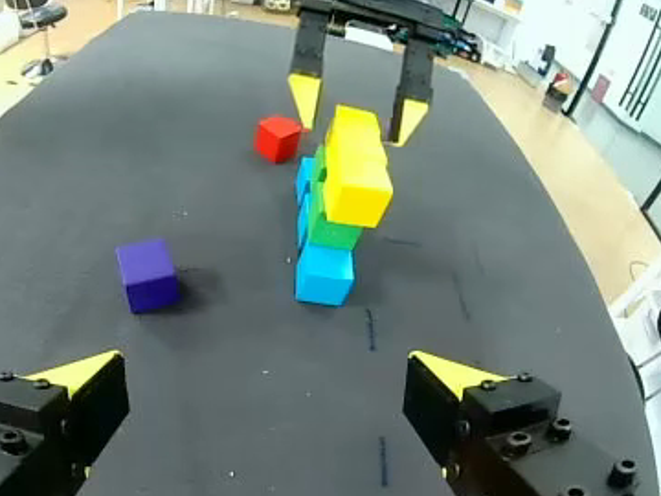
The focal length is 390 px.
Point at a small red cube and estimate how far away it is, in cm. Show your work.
Pixel: (278, 135)
Endpoints: (269, 161), (283, 117)
Apparent size = sqrt((283 - 269)^2 + (161 - 117)^2) = 46 px
True size ≈ 4.4 cm
Depth = focal length * true size / apparent size = 390 * 4.4 / 46 = 37.3 cm
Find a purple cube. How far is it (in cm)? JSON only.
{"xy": [147, 270], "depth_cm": 21.0}
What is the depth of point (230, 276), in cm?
25.6
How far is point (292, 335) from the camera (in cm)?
23.2
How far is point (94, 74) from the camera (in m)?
0.429
